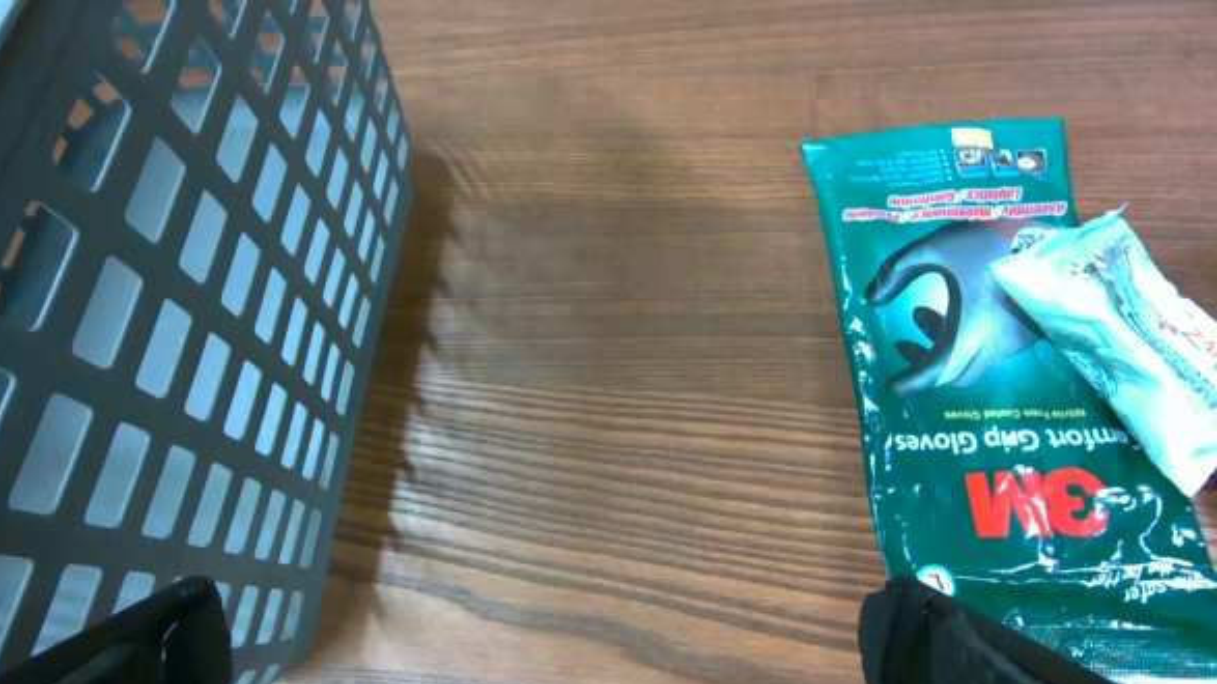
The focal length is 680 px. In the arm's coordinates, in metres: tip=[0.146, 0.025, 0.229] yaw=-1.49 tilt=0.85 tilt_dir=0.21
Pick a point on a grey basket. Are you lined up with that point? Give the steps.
Grey basket: at (150, 185)
Where the gripper would land if lowered straight down: (622, 636)
Offset right in the picture ≈ -0.113 m
Offset up in the picture ≈ 0.107 m
Picture right, in the arm's axes = (cos(yaw), sin(yaw)) = (cos(-1.49), sin(-1.49)) = (0.081, -0.997)
Picture up, in the arm's axes = (-sin(yaw), cos(yaw)) = (0.997, 0.081)
Move = offset right × picture right + offset up × picture up = -0.113 × (0.081, -0.997) + 0.107 × (0.997, 0.081) = (0.098, 0.121) m
Goal = tip + move = (0.146, 0.025) + (0.098, 0.121) = (0.244, 0.146) m
Distance to move = √(0.098² + 0.121²) = 0.156 m
Lined up (within 0.02 m)? 0.156 ≥ 0.02, so no
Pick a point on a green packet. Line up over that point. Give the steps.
Green packet: at (1035, 519)
Where the gripper would land if lowered straight down: (622, 636)
Offset right in the picture ≈ 0.189 m
Offset up in the picture ≈ 0.051 m
Picture right, in the arm's axes = (cos(yaw), sin(yaw)) = (cos(-1.49), sin(-1.49)) = (0.081, -0.997)
Picture up, in the arm's axes = (-sin(yaw), cos(yaw)) = (0.997, 0.081)
Move = offset right × picture right + offset up × picture up = 0.189 × (0.081, -0.997) + 0.051 × (0.997, 0.081) = (0.066, -0.184) m
Goal = tip + move = (0.146, 0.025) + (0.066, -0.184) = (0.212, -0.159) m
Distance to move = √(0.066² + (-0.184)²) = 0.195 m
Already lined up (within 0.02 m)? 0.195 ≥ 0.02, so no
